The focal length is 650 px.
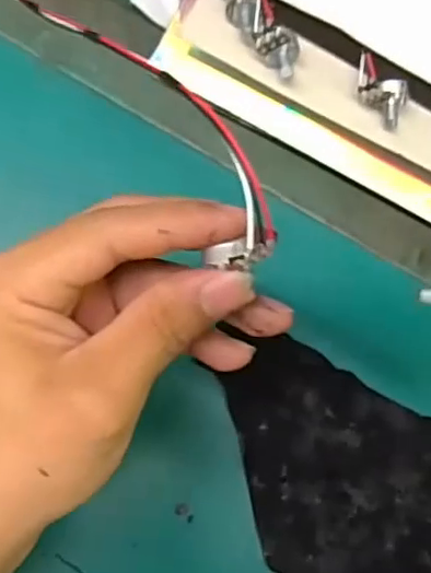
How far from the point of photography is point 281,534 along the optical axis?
299 millimetres

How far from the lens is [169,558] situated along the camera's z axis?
30.1cm

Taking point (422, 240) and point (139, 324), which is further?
point (422, 240)

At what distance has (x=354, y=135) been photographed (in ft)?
1.029

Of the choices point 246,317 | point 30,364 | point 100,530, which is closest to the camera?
point 30,364

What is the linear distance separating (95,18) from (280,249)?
0.497 feet

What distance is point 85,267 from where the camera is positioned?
18.4 cm

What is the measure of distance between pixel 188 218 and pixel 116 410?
0.058m

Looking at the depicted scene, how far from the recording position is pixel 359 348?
0.325 m

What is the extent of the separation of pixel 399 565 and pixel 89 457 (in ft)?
0.606

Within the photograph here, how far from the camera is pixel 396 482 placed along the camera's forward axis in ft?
1.021

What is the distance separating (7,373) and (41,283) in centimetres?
2.7

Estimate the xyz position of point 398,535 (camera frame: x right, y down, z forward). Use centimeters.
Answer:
(8.7, 11.9, 29.9)

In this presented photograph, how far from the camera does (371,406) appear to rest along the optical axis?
0.285 m

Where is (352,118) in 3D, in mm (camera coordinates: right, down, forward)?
(66, -80, 313)

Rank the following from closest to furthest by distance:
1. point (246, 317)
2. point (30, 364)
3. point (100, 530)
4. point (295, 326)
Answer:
point (30, 364) < point (246, 317) < point (100, 530) < point (295, 326)

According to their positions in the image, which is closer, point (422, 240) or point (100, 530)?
point (100, 530)

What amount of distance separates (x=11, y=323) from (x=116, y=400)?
0.036 m

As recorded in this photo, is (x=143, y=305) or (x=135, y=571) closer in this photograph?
(x=143, y=305)

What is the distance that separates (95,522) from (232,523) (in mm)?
64

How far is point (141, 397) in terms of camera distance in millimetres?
188

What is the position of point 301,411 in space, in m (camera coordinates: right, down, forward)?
(0.040, 0.059, 0.298)

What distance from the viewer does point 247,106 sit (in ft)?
1.087
